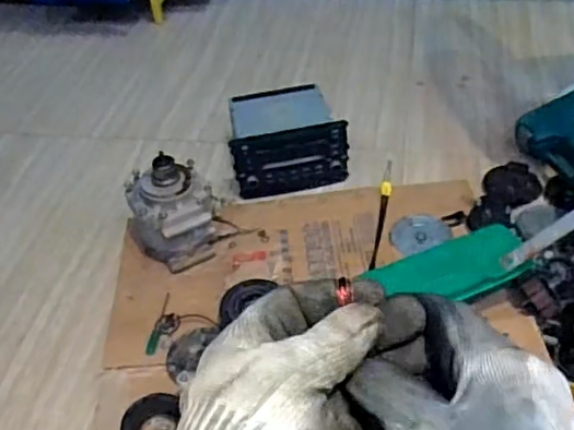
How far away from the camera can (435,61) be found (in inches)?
60.18

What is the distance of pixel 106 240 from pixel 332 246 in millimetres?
411

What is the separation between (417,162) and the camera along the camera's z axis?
4.195 feet

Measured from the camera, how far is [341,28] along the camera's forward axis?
1719 mm

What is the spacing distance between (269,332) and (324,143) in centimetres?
91.0

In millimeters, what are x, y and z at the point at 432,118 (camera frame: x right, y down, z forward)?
(311, -207, 1393)

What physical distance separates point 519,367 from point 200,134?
1.225 metres

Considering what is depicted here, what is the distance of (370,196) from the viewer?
1.201 meters

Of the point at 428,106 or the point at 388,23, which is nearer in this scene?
the point at 428,106

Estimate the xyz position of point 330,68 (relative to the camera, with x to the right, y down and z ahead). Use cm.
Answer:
(10.7, -35.9, 159.7)

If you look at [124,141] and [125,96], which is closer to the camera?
[124,141]

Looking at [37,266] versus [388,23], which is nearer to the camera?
[37,266]

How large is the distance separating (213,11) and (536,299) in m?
1.319

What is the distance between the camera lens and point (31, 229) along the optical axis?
1245 millimetres

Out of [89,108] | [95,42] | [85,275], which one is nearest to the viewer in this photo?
[85,275]

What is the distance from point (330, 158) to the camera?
120.3 centimetres

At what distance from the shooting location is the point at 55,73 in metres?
1.745

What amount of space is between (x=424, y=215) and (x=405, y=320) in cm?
85.3

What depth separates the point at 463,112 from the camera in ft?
4.504

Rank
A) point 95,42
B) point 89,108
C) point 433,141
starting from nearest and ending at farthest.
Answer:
point 433,141 → point 89,108 → point 95,42

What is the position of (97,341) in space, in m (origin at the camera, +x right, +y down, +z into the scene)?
(-0.299, 0.199, 1.043)

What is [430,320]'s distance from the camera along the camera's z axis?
0.314 metres

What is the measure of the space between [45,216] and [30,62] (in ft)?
2.464
